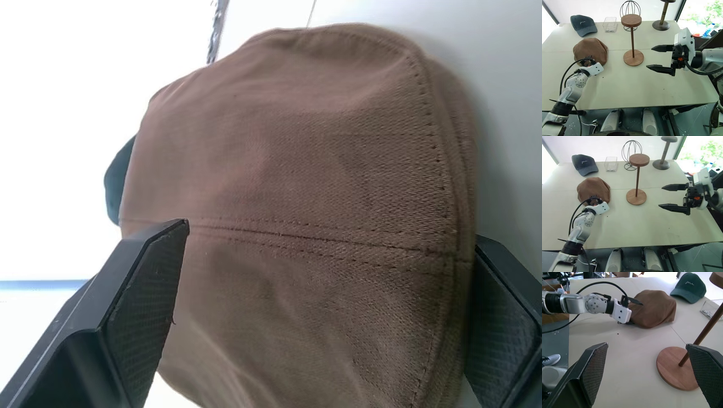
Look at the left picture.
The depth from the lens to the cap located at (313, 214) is 9.4cm.
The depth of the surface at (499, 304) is 6.8cm.
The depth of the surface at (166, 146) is 17.2cm.
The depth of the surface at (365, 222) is 8.2cm.
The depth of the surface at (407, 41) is 9.1cm.
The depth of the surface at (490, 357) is 7.0cm.
